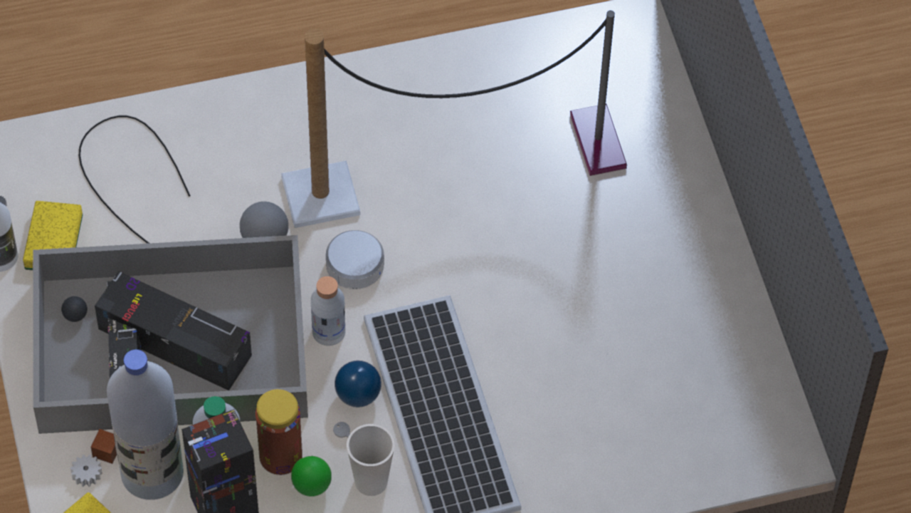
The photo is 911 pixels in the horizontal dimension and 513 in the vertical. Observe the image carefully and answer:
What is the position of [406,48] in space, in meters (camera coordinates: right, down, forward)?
(-0.075, -0.318, 4.559)

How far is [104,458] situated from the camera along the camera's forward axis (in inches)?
163.77

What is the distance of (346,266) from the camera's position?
4306mm

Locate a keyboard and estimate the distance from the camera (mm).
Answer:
(441, 410), 4205 mm

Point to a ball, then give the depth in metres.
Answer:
(74,308), 4.257 metres

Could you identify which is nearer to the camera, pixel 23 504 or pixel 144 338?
pixel 144 338

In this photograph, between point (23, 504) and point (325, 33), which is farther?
point (325, 33)

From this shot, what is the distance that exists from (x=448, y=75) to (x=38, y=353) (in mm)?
793

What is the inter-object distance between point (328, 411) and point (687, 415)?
510 millimetres

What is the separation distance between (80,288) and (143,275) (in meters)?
0.09

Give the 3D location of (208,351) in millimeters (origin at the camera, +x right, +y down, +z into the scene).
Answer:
(-347, 134, 4185)

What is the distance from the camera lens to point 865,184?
5251 millimetres

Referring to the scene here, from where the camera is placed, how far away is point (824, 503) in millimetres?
4260

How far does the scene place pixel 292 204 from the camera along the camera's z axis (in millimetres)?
4385

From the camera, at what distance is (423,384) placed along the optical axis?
13.856 feet

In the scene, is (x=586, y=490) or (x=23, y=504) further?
(x=23, y=504)

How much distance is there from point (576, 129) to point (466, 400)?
1.632 ft

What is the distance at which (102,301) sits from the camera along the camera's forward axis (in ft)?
13.87

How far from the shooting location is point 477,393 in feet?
13.85
